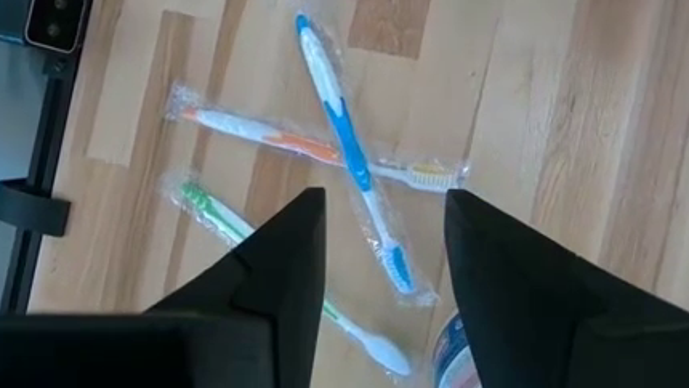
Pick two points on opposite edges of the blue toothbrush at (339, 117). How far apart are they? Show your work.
Physical span ~ 19.3 cm
Opposite edges: (300, 13), (407, 294)
Span in pixels = sqrt((407 - 300)**2 + (294 - 13)**2) = 301 px
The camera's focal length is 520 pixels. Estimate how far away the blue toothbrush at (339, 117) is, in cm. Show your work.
Depth = focal length * physical span / span in pixels = 520 * 19.3 / 301 = 33.3 cm
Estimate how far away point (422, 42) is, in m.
0.331
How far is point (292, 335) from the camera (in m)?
0.069
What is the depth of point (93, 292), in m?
0.360
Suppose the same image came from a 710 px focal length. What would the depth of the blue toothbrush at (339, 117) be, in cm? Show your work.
Depth = focal length * physical span / span in pixels = 710 * 19.3 / 301 = 45.5 cm
